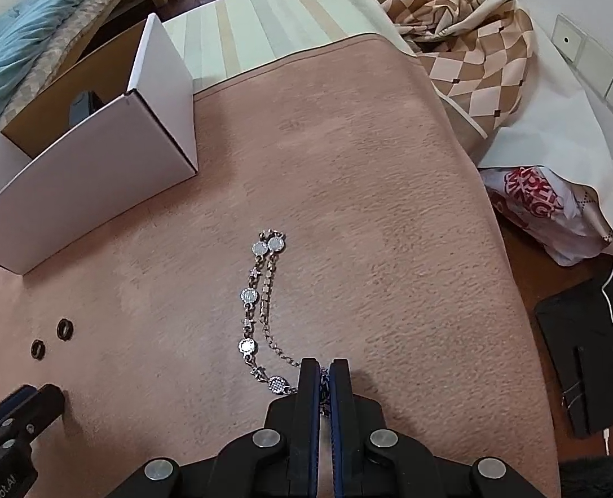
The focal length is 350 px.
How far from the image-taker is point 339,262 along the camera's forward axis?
153 millimetres

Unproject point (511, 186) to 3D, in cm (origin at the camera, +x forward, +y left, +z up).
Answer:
(47.8, -32.2, 10.6)

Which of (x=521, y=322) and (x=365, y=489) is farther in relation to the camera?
(x=521, y=322)

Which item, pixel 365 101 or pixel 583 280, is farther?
pixel 583 280

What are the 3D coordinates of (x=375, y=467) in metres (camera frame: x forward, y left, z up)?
(0.063, -0.014, -0.047)

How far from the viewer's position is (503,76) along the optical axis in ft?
1.563

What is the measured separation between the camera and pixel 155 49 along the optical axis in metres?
0.176

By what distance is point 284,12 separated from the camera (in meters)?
0.281

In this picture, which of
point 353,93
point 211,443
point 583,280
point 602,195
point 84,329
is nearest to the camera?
point 211,443

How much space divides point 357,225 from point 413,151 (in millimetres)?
52

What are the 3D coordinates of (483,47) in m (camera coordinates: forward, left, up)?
(0.521, -0.327, 0.396)

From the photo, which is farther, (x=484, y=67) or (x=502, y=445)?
(x=484, y=67)

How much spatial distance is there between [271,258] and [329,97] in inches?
4.38

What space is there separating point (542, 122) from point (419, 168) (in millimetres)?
510

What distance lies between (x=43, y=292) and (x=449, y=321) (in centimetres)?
25.7

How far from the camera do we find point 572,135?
43.1cm

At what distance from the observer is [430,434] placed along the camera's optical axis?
11.2cm

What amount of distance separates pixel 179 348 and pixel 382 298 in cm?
9.6

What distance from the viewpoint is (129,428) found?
140mm

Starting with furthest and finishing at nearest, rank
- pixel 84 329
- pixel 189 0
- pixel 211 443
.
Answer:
pixel 189 0 > pixel 84 329 > pixel 211 443

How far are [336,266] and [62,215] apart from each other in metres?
0.174

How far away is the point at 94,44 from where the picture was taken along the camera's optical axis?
1.683m

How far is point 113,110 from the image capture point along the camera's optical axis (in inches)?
5.52
